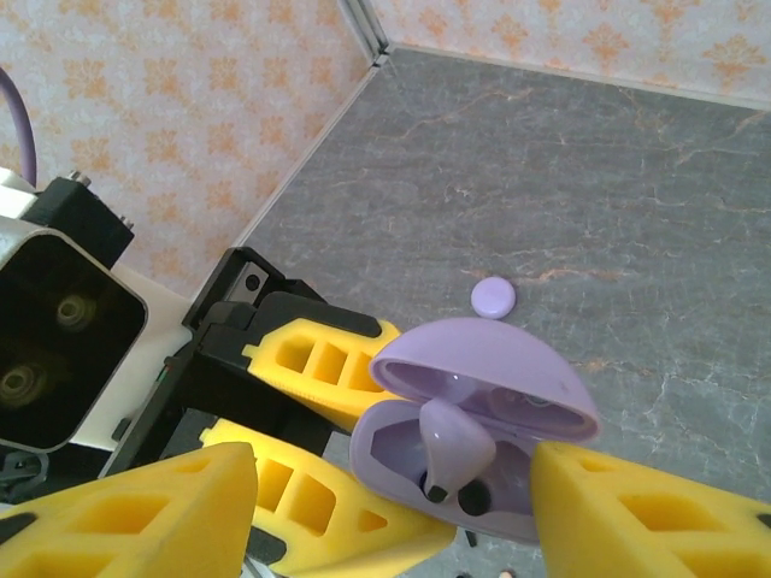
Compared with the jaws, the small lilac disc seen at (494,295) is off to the right.
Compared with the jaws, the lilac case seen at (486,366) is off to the right.
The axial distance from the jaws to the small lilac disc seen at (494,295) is 396 millimeters.
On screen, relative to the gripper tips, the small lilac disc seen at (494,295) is higher.
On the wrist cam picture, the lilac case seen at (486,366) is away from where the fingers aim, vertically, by 18 millimeters up.
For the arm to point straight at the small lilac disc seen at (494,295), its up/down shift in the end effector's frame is 166 millimeters down.
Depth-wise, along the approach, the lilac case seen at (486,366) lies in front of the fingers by 7 millimeters.
